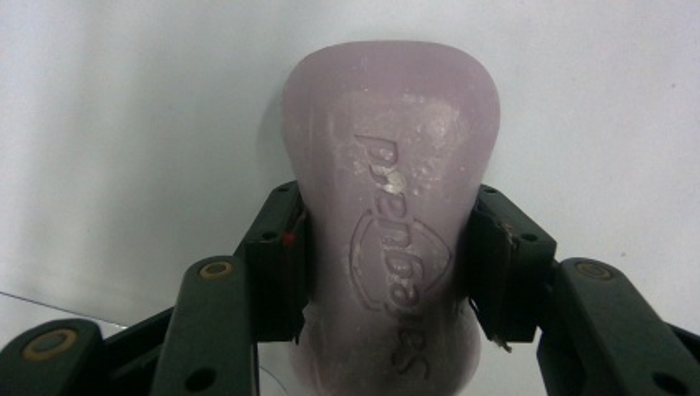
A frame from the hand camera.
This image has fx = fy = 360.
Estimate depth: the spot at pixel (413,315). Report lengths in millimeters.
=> 76 mm
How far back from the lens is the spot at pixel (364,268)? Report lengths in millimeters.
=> 75 mm
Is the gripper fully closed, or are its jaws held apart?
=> The gripper is partly open, with its jaws held apart by the object between them.
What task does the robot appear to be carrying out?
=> The robot appears to be grasping a bar of soap.
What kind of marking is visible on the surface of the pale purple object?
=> The surface bears lettering that reads "safeguard" along with a curved outline resembling a shield.
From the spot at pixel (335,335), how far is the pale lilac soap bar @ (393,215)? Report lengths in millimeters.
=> 30 mm
